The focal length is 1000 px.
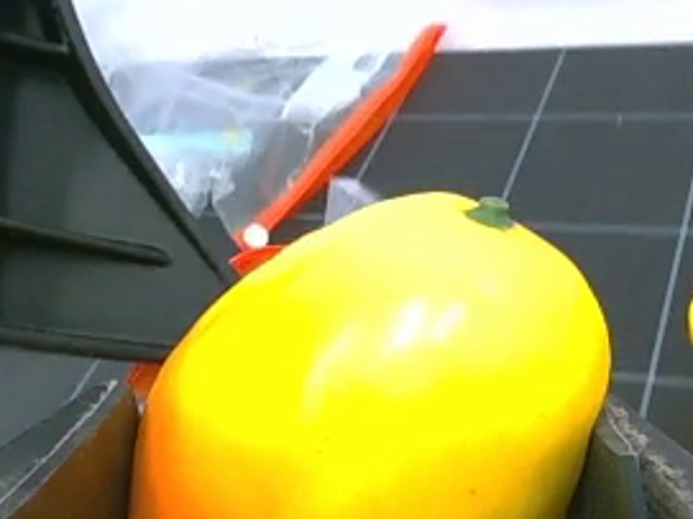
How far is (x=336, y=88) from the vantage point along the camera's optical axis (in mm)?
733

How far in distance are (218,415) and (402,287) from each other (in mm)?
28

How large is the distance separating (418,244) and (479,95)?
22.85 inches

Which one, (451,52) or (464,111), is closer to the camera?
(464,111)

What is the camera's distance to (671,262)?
1.737ft

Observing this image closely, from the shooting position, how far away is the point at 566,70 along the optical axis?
68.7cm

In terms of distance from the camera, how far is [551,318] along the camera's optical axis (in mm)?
127

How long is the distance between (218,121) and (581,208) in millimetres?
281

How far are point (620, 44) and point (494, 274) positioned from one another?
24.02 inches

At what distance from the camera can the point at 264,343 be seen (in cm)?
12.7

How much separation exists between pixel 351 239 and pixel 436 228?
1.1cm

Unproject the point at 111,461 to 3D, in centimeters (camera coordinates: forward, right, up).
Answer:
(12.9, -3.0, -2.6)

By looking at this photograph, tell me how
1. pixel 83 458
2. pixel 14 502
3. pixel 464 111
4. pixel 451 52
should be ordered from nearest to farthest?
pixel 14 502, pixel 83 458, pixel 464 111, pixel 451 52

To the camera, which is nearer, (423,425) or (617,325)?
(423,425)

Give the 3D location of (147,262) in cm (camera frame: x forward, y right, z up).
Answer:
(22.0, -4.3, -0.1)

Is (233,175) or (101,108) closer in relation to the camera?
(101,108)

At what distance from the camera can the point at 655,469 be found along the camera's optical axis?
10.7 centimetres

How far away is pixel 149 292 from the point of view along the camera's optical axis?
0.22m

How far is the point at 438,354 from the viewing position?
0.395 feet

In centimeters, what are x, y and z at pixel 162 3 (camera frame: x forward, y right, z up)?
(85.6, -15.5, 21.5)

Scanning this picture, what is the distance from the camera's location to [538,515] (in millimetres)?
128

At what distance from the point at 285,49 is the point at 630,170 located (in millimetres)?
321

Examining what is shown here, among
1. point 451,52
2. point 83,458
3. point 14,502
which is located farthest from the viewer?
point 451,52
